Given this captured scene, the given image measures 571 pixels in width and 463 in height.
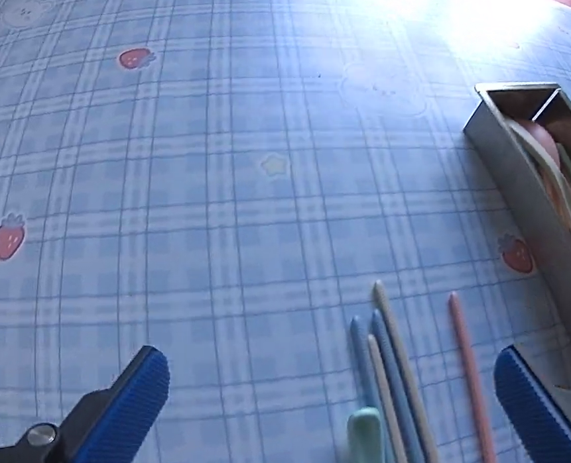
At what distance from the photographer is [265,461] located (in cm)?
17.6

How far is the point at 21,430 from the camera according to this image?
16.6cm

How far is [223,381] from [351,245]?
10.3cm

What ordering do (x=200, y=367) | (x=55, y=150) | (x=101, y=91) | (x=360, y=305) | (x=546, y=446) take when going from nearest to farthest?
(x=546, y=446)
(x=200, y=367)
(x=360, y=305)
(x=55, y=150)
(x=101, y=91)

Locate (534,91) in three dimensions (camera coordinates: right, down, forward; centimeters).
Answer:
(18.6, -10.9, 25.5)

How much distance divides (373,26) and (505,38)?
0.153m

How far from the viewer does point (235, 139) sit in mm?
253

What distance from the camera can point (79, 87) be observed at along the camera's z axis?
26.4cm

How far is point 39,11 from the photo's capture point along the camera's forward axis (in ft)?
1.001

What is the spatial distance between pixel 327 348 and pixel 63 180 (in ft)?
0.617

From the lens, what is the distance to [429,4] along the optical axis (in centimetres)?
35.3

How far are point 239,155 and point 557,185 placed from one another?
21.5 centimetres

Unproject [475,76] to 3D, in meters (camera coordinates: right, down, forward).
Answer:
(0.161, -0.136, 0.309)

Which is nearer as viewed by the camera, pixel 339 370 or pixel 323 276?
pixel 339 370

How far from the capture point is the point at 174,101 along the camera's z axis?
0.864ft

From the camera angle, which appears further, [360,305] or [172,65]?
[172,65]

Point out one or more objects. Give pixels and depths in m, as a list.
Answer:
- single pink chopstick [488, 448]: 0.179 m
- checked tablecloth [201, 144]: 0.250 m
- steel utensil tray [518, 204]: 0.240 m

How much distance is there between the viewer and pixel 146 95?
26.3 centimetres
